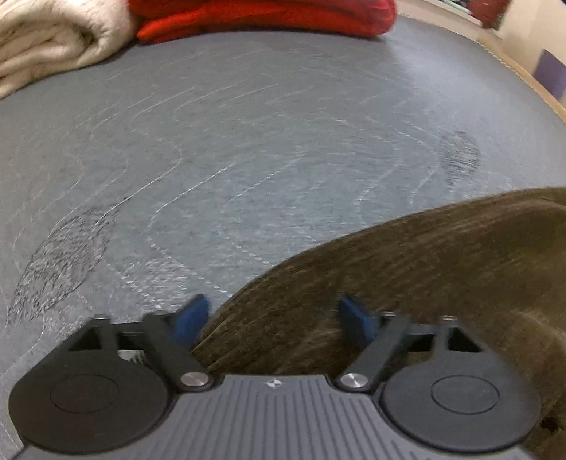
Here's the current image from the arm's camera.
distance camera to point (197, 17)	435 mm
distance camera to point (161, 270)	170 mm
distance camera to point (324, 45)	444 mm
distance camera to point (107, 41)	379 mm
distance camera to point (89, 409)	41 mm
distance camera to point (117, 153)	234 mm
